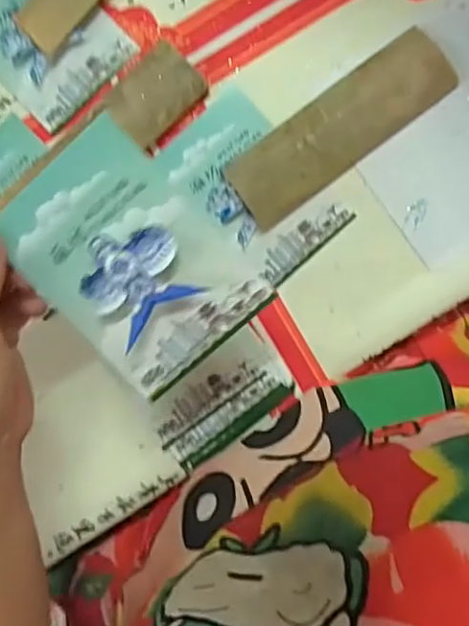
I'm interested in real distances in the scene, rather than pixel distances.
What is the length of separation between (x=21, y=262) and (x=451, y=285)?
26.8 cm

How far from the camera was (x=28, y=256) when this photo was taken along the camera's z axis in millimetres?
294

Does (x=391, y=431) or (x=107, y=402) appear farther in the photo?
(x=107, y=402)

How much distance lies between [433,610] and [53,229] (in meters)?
0.22

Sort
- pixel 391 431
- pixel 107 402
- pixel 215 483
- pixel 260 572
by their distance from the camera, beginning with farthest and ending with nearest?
pixel 107 402, pixel 215 483, pixel 391 431, pixel 260 572

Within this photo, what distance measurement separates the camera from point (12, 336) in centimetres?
33.8

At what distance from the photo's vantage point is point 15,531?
1.042 feet

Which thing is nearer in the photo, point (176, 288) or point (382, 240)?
point (176, 288)

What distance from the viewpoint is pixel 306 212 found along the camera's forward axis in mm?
407

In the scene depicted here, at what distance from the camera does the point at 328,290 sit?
1.347 feet

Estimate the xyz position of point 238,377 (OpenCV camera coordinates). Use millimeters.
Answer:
(2, 41, 414)

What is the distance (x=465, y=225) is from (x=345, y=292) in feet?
0.29

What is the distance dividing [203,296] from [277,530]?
10.9cm

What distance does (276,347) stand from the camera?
0.42 m

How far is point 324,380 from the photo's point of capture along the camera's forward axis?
41.6 cm

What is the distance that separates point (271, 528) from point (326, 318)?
0.16 meters

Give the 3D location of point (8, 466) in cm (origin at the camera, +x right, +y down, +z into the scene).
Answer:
(-11.0, 7.3, 30.8)

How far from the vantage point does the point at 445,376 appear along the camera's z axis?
37.1 centimetres

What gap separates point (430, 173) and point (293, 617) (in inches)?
10.74

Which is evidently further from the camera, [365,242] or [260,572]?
[365,242]

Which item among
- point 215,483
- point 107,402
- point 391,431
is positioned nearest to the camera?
point 391,431

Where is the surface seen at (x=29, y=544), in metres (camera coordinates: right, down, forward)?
(-0.105, 0.115, 0.329)

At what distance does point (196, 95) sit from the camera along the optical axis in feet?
1.28
